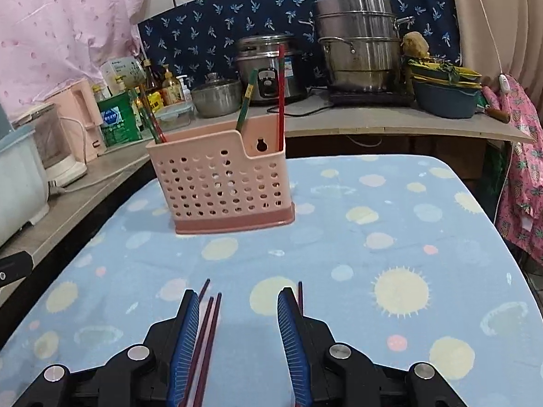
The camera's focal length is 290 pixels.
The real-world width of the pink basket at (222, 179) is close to 7.0 in.
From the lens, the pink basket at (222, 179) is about 14.7 in away.
